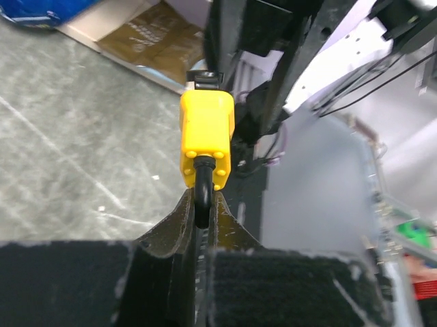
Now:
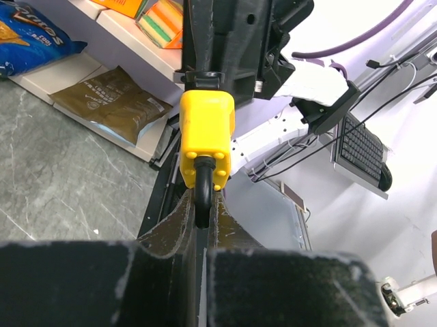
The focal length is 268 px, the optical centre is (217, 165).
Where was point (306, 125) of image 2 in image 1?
[390, 41]
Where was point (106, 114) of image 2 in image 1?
[153, 56]
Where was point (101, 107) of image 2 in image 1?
[147, 48]
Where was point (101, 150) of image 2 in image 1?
[153, 95]
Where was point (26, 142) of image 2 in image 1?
[83, 94]
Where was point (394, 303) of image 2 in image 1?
out of view
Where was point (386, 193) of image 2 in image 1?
out of view
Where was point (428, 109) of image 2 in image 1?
out of view
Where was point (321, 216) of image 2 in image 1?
[399, 151]
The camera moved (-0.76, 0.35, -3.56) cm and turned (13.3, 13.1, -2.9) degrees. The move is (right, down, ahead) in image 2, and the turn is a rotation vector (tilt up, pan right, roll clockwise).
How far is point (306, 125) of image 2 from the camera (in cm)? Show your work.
Same point in image 1: (390, 41)
Lens distortion: small
Corrected for the turn = (390, 41) rotated by (-13.3, -13.1, 2.9) degrees = (308, 125)
Disparity in x = 308 - 306 = 2 px, too small to triangulate
Depth by eye ≈ 53.4 cm
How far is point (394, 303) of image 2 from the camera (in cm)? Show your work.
Same point in image 1: out of view, so can't triangulate
Depth by eye ≈ 83.9 cm
